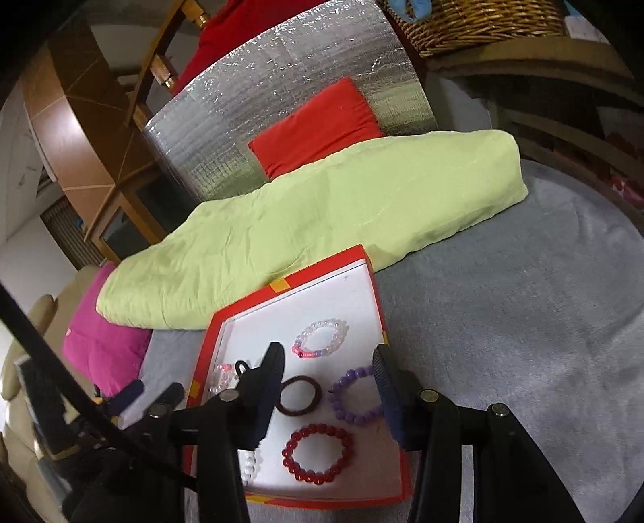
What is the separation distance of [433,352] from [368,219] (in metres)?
0.178

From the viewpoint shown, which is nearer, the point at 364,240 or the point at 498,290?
the point at 498,290

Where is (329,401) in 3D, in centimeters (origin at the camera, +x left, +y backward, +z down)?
(-0.3, -20.6, 10.7)

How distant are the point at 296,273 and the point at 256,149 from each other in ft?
2.116

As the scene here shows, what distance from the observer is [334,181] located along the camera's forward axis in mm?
362

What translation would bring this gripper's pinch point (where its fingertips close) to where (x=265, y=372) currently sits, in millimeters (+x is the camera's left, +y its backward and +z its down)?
(26, 36, -1)

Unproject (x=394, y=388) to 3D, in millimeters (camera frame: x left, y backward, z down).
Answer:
(-25, -83, 39)

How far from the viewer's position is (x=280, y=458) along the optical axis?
18.6 centimetres

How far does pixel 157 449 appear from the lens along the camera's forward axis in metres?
0.048

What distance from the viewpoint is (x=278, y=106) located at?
65.6 centimetres

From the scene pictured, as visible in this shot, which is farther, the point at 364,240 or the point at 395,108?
the point at 395,108

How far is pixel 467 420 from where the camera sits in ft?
0.215

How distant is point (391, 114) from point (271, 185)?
461 mm

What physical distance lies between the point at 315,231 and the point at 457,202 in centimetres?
19.3

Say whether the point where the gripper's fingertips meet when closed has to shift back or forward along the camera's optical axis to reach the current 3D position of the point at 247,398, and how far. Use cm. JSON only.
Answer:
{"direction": "back", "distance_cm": 5.2}

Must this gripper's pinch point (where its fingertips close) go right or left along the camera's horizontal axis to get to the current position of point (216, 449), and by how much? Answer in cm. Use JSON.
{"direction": "left", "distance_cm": 3.2}

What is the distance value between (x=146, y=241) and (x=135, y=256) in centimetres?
37.3

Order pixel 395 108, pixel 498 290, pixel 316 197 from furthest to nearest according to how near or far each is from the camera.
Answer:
pixel 395 108, pixel 316 197, pixel 498 290

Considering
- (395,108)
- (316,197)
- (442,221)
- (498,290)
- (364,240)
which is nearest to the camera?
(498,290)

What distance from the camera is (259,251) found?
0.358 meters

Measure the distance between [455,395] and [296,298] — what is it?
0.228m

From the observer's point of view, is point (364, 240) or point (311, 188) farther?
point (311, 188)

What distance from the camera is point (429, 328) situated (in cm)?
21.9

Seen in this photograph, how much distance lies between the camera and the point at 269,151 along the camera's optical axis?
72.3 cm

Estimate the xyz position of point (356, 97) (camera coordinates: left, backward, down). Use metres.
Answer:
(-0.091, -0.590, -0.563)

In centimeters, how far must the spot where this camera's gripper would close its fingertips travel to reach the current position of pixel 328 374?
11.1

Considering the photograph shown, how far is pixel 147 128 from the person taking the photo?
64.4 centimetres
